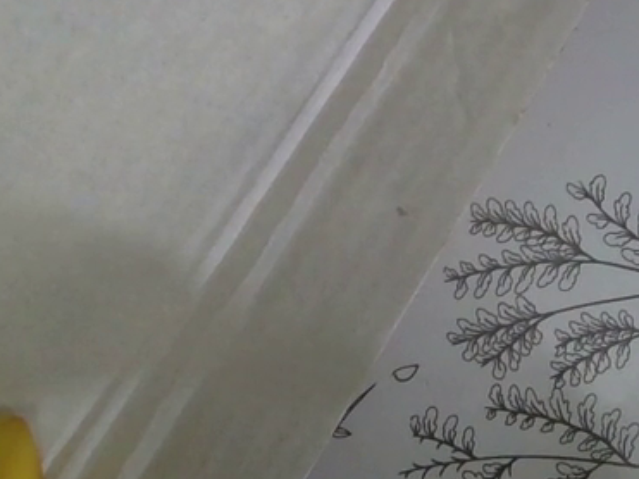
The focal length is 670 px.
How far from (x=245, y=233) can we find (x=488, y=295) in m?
0.040

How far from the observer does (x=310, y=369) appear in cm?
10.5

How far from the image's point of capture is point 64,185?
0.102 m

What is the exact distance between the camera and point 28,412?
100 mm

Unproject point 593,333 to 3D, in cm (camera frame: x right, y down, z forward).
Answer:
(4.6, 1.6, 11.0)

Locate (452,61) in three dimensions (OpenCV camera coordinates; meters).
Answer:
(0.022, -0.030, 0.111)

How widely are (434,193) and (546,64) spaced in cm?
3.1

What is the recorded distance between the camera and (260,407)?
0.103 m

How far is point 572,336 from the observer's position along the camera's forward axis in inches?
4.32

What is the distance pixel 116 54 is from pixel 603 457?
101 millimetres

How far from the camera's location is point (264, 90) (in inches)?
4.22

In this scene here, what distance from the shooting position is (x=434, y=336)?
4.23 inches

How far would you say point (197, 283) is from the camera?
10.3 cm

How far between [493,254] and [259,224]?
0.038m

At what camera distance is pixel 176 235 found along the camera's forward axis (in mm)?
103

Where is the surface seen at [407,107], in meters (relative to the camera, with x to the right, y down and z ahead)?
(0.015, -0.022, 0.109)

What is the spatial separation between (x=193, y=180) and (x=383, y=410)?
4.6 cm
